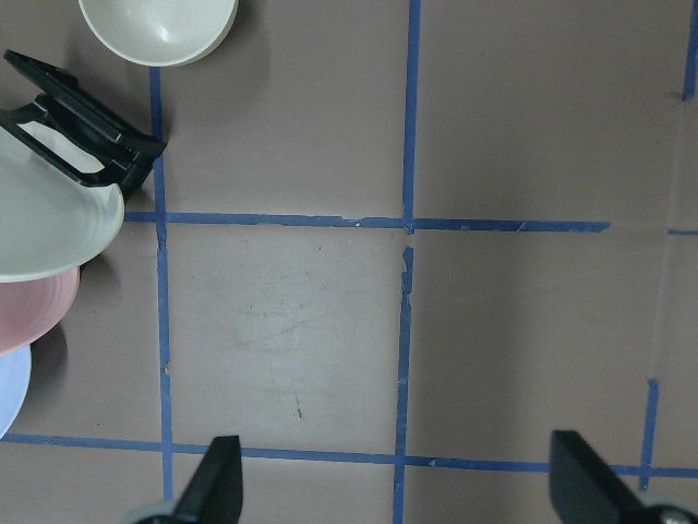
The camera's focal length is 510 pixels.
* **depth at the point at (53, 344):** 504mm.
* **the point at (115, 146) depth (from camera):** 446mm.
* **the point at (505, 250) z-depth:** 462mm.
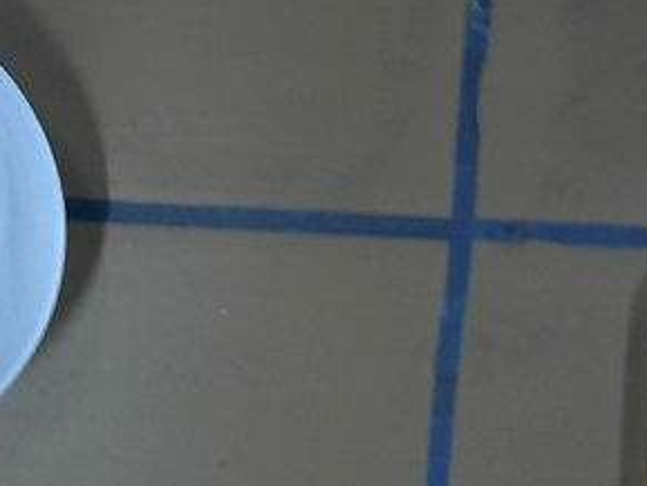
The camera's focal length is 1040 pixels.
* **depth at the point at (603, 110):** 428mm.
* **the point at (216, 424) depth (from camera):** 442mm.
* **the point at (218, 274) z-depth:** 430mm.
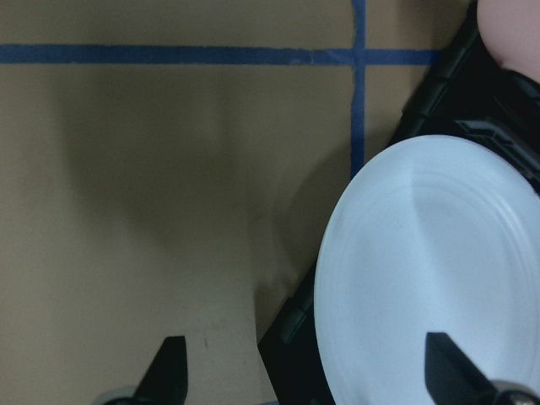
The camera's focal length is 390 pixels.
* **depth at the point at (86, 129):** 217mm.
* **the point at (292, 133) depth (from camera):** 246mm.
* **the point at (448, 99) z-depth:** 241mm.
